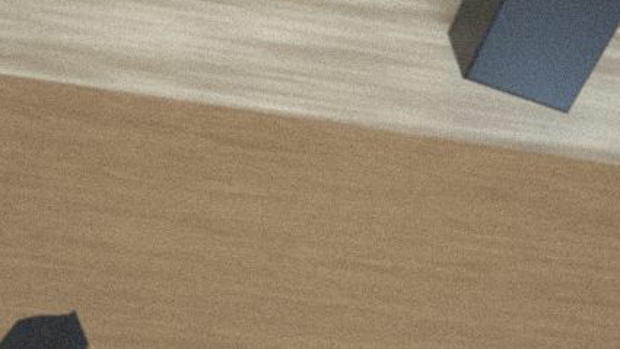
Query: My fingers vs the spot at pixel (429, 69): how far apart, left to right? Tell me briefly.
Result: Around 29 mm to the right.
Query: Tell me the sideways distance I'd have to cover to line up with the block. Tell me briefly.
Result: 58 mm to the right or so.
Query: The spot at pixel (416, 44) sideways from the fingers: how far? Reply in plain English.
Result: 23 mm to the right to line up with the spot at pixel (416, 44).
